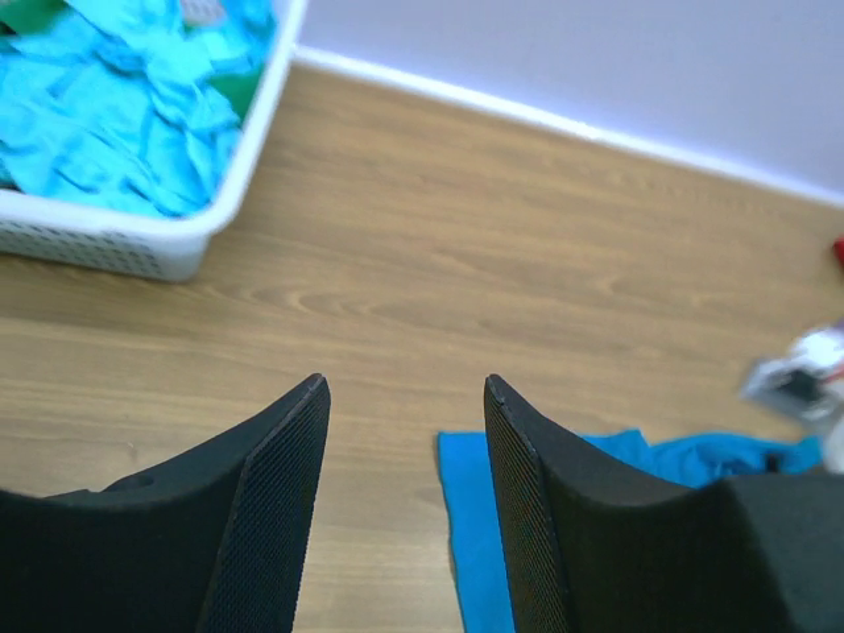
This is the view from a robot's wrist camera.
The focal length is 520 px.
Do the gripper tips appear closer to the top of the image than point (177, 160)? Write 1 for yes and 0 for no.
0.
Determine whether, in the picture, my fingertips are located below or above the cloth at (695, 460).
In the picture, the fingertips are above the cloth at (695, 460).
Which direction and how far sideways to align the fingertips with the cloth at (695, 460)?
About 23.3 centimeters right, I think.
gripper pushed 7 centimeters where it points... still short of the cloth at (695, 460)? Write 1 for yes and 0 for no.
1
